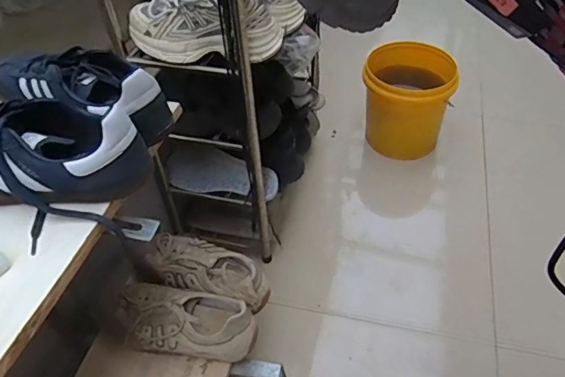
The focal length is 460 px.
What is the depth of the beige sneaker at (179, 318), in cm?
78.2
